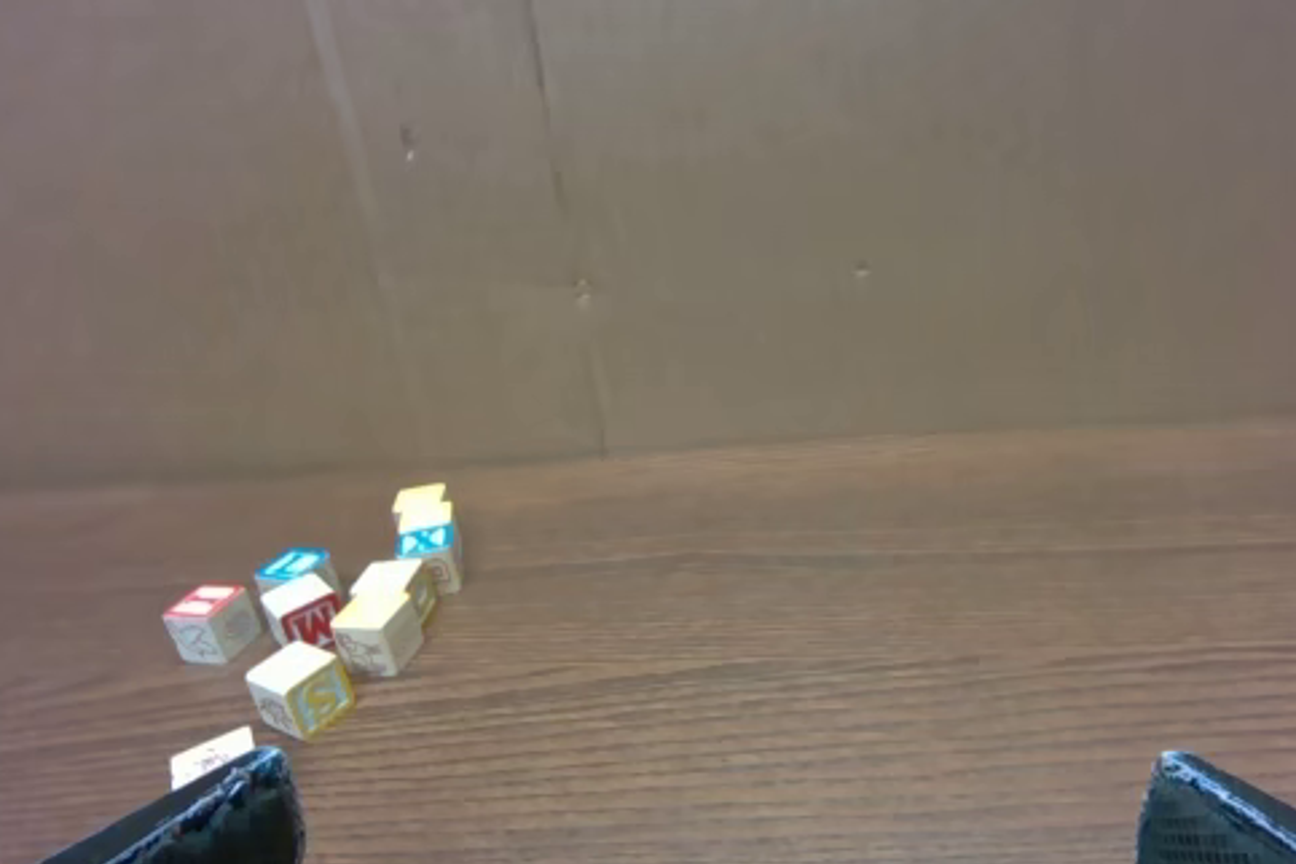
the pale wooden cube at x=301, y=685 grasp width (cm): 4.3
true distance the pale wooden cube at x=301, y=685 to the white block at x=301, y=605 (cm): 6.9
